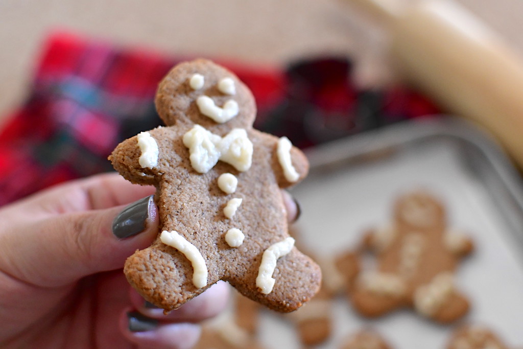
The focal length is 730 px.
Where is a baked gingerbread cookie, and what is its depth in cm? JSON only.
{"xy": [216, 195], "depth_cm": 24.8}
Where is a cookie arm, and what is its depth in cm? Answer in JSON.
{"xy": [138, 157], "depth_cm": 23.6}
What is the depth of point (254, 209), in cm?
25.1
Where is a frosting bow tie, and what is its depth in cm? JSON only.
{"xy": [218, 148], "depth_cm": 25.1}
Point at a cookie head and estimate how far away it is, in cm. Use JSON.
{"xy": [205, 97], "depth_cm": 25.7}
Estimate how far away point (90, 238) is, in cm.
25.1
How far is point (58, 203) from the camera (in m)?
0.309
